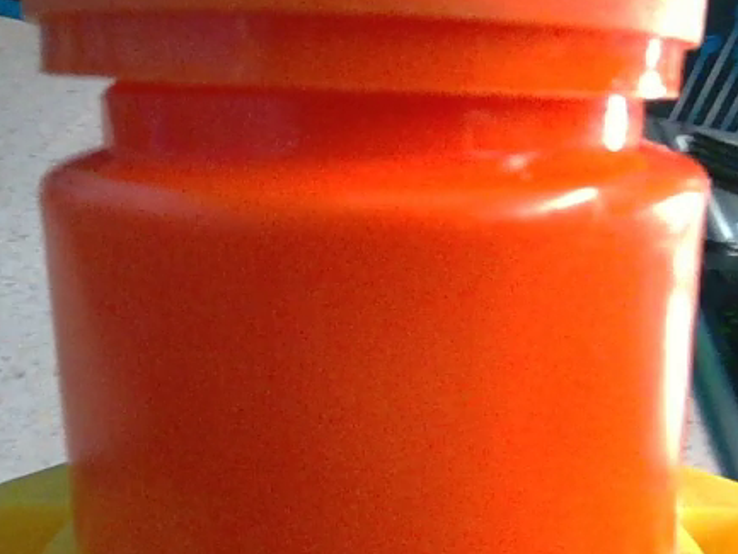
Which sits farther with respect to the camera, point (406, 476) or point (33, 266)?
point (33, 266)

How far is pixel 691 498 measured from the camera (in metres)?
0.070

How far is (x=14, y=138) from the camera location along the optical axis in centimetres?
48.2

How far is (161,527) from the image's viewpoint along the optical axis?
0.052m

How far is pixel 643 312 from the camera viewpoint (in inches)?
1.90

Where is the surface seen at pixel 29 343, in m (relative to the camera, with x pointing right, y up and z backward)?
(-0.181, -0.035, -0.354)

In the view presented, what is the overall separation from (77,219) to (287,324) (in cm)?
1.8

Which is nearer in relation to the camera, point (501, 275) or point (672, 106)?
point (501, 275)

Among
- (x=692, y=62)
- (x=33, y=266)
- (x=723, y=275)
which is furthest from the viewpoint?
(x=692, y=62)

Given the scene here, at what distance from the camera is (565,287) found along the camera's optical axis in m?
0.045

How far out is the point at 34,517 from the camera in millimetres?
70

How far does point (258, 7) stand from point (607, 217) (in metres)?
0.027

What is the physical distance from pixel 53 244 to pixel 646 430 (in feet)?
0.159

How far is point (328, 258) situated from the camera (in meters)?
0.044

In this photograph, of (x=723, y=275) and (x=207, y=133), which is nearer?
(x=207, y=133)

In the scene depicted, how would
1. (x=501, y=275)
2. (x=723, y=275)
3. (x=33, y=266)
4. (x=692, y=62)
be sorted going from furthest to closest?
(x=692, y=62)
(x=723, y=275)
(x=33, y=266)
(x=501, y=275)

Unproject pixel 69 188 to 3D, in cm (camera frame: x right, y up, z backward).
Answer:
(-2.3, 0.7, -5.0)

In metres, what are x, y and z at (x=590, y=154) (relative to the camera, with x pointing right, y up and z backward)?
(0.017, 0.009, -0.049)

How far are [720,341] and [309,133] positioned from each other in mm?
458

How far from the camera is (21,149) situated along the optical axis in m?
0.475

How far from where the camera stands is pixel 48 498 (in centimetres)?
7.2

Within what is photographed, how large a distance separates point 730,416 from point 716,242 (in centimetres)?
17.4
